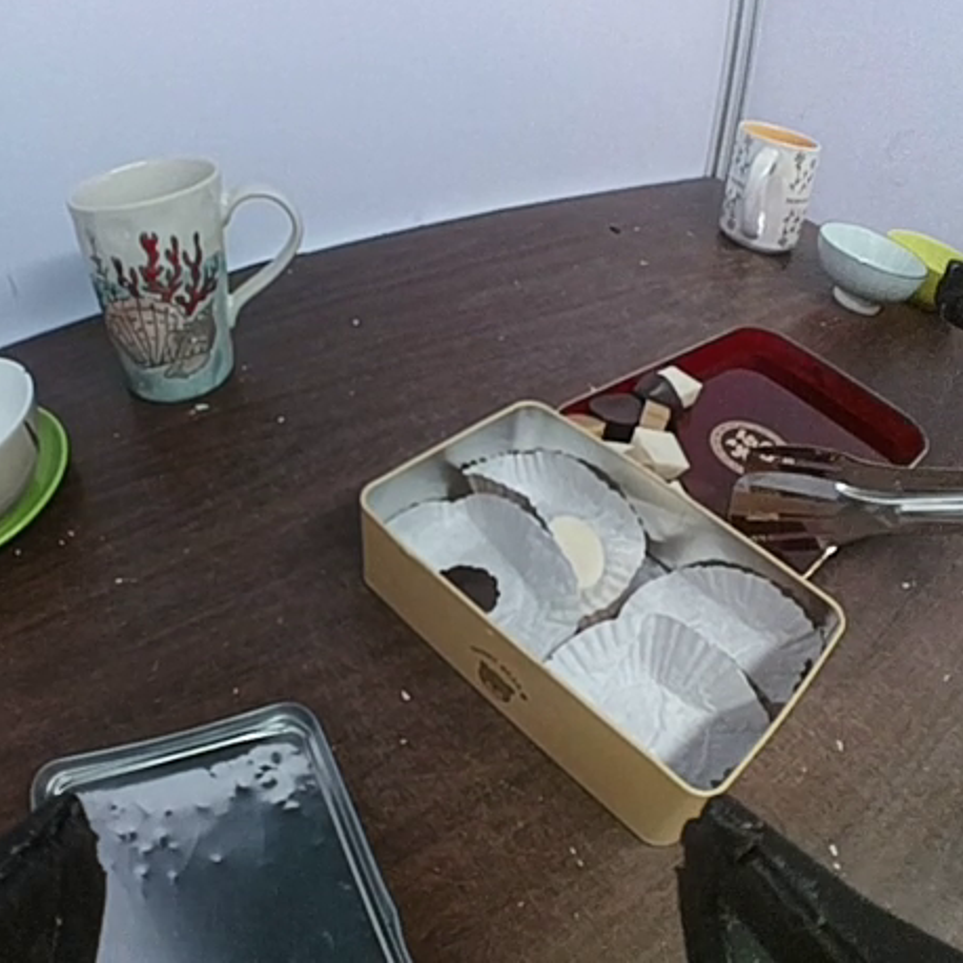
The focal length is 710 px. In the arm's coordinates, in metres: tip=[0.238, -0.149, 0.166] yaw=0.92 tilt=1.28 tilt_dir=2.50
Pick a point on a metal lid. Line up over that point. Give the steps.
Metal lid: at (221, 837)
Spot straight below the gripper: below the picture
Offset right in the picture: about -0.067 m
Offset up in the picture: about 0.056 m
Picture right, in the arm's axes = (cos(yaw), sin(yaw)) = (cos(0.92), sin(0.92)) = (0.606, 0.796)
Picture up, in the arm's axes = (-sin(yaw), cos(yaw)) = (-0.796, 0.606)
Move = offset right * picture right + offset up * picture up = -0.067 * (0.606, 0.796) + 0.056 * (-0.796, 0.606) = (-0.085, -0.019) m
Target = tip + move = (0.238, -0.149) + (-0.085, -0.019) = (0.153, -0.168) m
Distance to move = sqrt((-0.085)^2 + (-0.019)^2) = 0.087 m
Lined up before the move (within 0.02 m)? 0.087 >= 0.02, so no
